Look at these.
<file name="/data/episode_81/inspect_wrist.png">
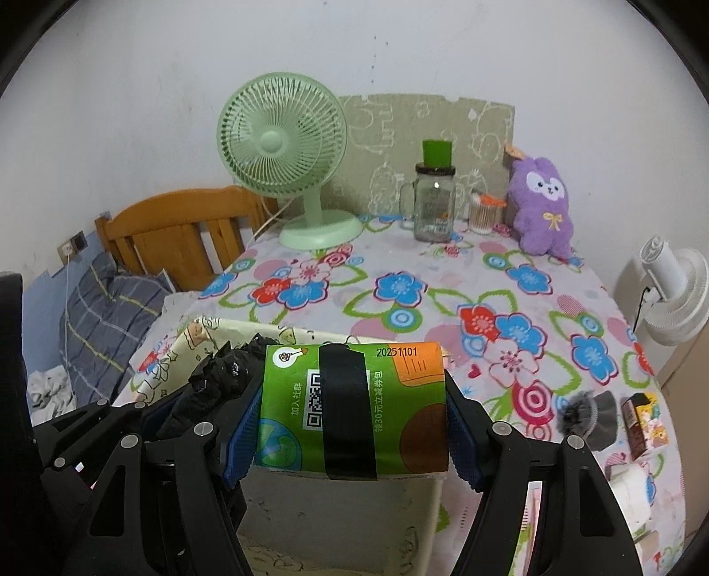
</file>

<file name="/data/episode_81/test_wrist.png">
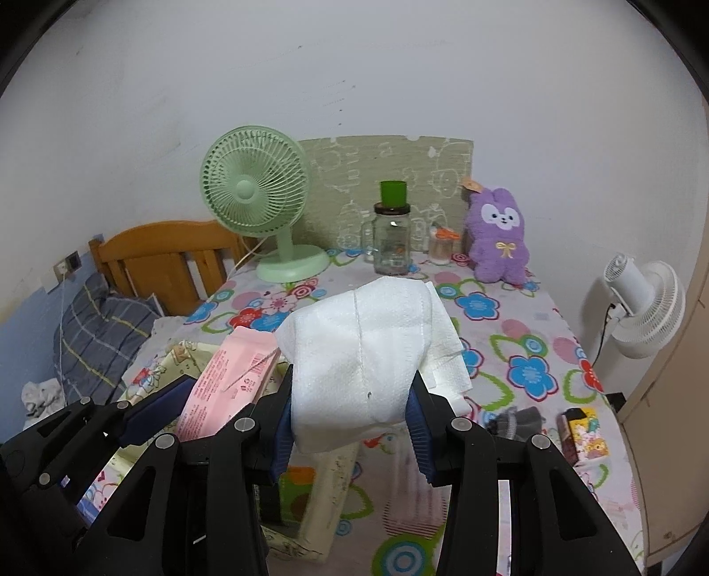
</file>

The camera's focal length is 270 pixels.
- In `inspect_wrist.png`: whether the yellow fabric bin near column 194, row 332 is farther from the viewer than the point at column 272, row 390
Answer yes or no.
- Yes
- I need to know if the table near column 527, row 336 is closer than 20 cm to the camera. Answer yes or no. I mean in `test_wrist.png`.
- No
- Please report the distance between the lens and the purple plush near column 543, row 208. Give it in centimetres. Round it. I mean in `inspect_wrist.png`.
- Around 40 cm
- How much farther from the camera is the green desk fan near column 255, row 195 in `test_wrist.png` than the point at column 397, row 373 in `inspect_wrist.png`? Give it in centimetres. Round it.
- 32 cm
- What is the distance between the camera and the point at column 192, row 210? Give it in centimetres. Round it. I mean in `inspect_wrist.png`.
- Around 67 cm
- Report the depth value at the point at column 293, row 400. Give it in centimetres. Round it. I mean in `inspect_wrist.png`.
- Around 9 cm
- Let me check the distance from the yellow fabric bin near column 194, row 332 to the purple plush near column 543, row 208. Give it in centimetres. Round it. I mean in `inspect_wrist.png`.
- Around 56 cm
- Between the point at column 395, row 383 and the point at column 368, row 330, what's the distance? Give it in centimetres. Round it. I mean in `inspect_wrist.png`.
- Around 22 cm
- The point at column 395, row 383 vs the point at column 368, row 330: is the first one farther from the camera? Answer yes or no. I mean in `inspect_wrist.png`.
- No
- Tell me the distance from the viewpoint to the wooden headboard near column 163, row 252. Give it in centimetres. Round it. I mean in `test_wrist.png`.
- Around 76 cm
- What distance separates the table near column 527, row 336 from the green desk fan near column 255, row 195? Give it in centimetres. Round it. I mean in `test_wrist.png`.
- Around 50 cm
